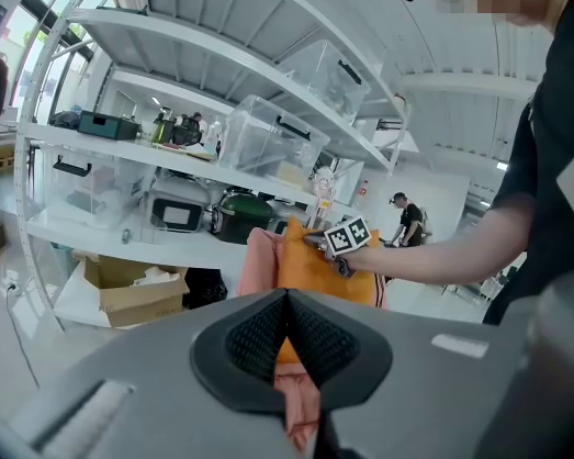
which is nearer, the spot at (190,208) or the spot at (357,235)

The closer one is the spot at (357,235).

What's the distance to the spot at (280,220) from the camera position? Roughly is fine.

Close to 1105 mm.

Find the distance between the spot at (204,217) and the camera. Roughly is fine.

Around 1001 mm.

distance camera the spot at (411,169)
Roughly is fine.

Close to 3727 mm.

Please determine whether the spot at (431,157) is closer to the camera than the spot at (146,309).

No.

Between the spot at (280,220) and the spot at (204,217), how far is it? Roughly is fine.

approx 499 mm

